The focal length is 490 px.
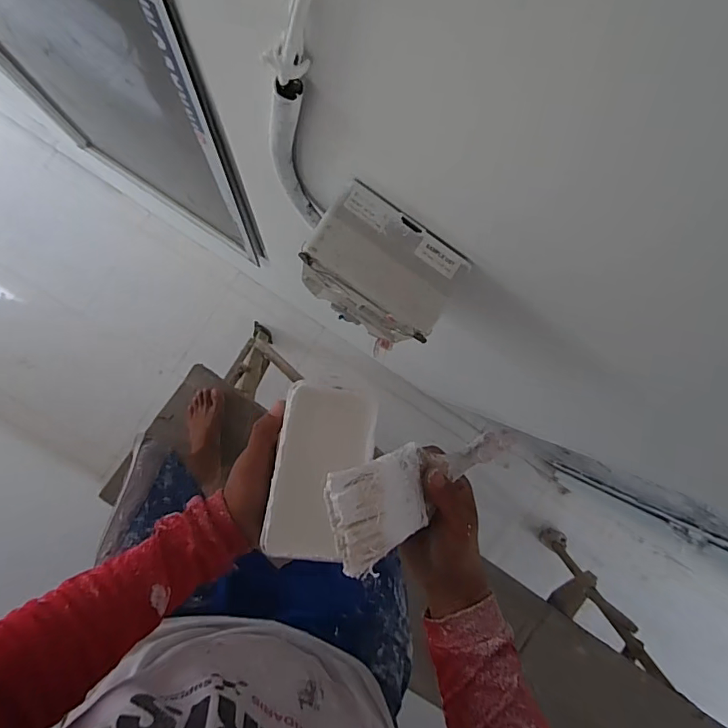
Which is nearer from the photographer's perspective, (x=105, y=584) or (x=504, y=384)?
(x=105, y=584)

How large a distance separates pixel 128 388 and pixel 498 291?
69.94 inches

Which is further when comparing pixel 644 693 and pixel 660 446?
pixel 644 693

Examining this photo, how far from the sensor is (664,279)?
3.771 ft

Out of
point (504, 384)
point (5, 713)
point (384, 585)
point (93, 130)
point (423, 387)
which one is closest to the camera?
point (5, 713)

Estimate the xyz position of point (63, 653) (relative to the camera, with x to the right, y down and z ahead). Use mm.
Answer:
(-217, 209, 351)

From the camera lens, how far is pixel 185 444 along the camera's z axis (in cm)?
119.1

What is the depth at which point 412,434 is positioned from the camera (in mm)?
2135

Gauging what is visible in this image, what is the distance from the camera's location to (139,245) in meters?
2.231

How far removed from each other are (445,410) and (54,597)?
5.931 ft

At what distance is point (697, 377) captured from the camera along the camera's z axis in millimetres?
1085

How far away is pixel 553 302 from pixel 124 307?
1904 millimetres

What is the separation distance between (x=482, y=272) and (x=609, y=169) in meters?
0.506

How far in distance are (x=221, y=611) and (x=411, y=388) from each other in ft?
5.249

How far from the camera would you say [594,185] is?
52.54 inches

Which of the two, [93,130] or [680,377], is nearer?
[680,377]

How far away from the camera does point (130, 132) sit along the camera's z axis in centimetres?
139.4

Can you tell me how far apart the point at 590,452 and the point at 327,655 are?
3.931 ft

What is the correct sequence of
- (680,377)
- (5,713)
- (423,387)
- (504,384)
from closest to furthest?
(5,713) → (680,377) → (504,384) → (423,387)

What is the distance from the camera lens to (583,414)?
4.863 feet

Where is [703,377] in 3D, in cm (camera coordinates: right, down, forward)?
(74.5, 2.9, 106.8)

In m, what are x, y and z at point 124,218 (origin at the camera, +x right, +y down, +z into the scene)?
(-1.078, -0.654, 2.192)

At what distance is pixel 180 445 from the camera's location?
1.194 metres
